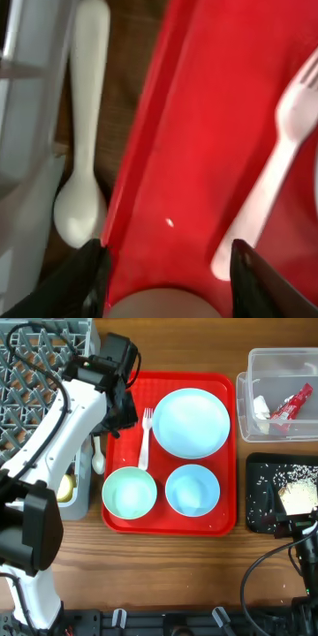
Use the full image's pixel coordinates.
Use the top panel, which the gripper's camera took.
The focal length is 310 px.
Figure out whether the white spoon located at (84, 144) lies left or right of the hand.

Pretty sure it's left.

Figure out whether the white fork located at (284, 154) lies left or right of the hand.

Pretty sure it's right.

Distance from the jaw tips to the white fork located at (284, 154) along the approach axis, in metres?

Looks like 0.099 m.

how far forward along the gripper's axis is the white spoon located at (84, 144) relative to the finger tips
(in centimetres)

Still 10.3 cm.

